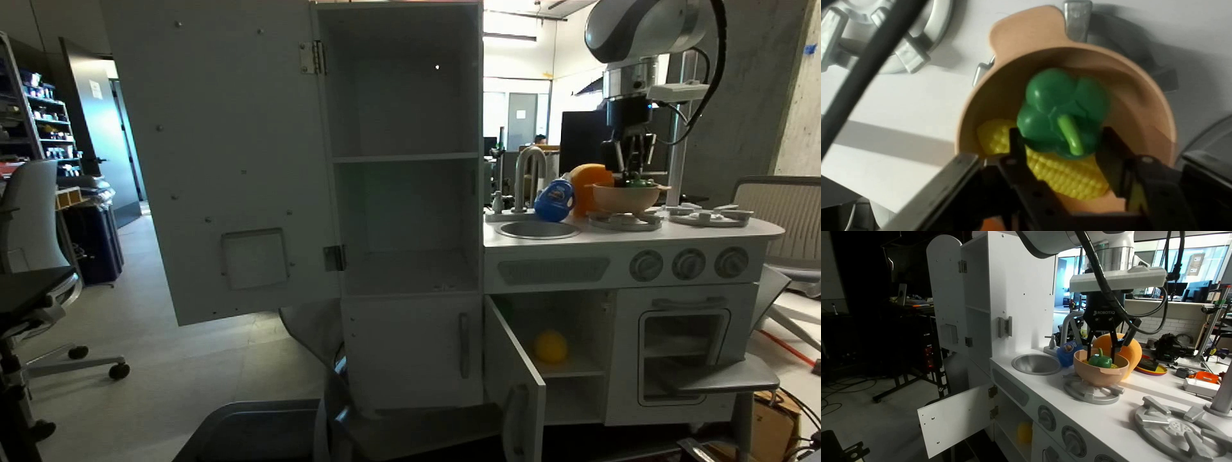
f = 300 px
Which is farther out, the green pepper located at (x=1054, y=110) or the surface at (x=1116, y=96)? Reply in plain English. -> The surface at (x=1116, y=96) sits farther back.
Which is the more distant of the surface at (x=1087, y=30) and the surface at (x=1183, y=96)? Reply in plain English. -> It's the surface at (x=1183, y=96).
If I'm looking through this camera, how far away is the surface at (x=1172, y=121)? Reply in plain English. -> Approximately 15.5cm.
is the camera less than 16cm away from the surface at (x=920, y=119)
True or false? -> false
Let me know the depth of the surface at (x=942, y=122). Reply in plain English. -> 24.6cm.
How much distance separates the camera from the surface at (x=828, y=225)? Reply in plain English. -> The surface at (x=828, y=225) sits about 127.2cm away.
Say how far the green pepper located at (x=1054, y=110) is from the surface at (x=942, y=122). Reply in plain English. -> ~13.0cm
